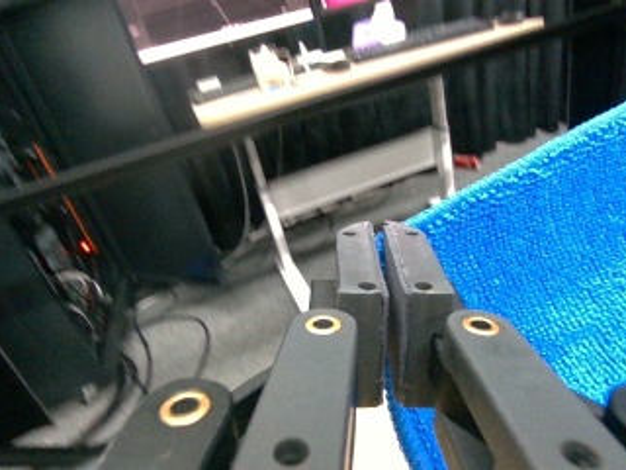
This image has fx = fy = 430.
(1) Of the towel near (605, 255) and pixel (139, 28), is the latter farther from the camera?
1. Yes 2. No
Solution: 1. Yes
